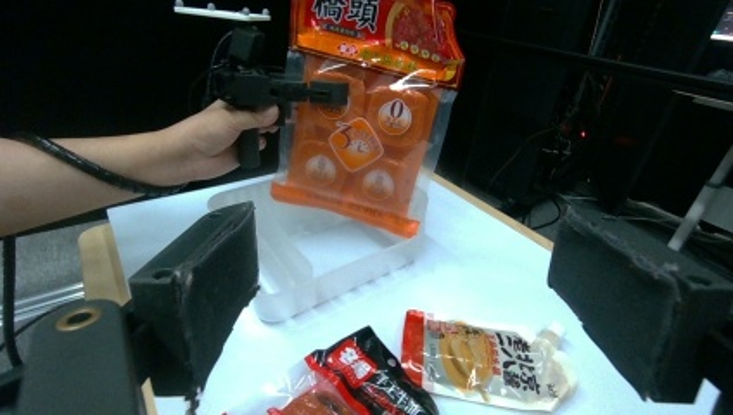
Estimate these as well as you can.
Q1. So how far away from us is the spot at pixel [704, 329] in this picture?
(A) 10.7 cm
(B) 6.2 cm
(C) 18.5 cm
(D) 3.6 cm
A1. B

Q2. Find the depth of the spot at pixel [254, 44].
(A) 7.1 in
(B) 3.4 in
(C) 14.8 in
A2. C

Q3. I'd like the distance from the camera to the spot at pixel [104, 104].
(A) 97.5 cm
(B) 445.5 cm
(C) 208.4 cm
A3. A

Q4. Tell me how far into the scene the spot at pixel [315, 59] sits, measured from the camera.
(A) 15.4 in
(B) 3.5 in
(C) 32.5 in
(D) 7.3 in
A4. A

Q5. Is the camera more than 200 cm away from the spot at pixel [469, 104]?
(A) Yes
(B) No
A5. B

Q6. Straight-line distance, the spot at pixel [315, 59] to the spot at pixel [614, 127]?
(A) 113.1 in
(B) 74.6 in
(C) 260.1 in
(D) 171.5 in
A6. B

